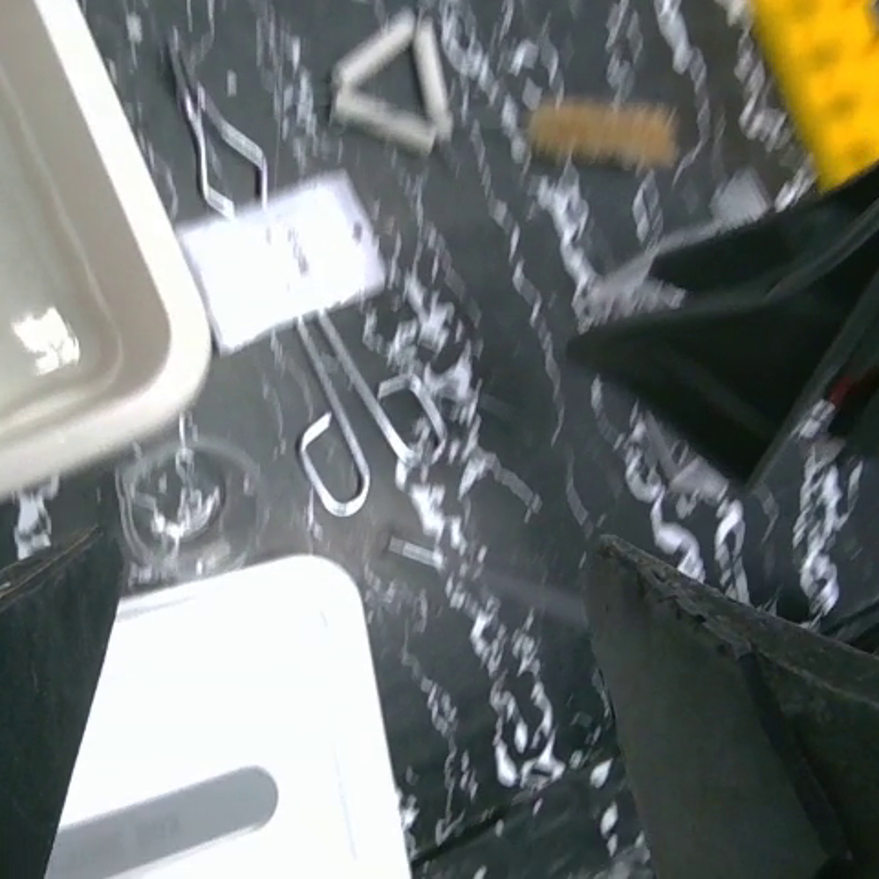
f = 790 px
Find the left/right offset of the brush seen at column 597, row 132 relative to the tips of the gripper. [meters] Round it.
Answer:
right by 0.13
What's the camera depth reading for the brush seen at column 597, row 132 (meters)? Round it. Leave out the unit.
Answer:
0.43
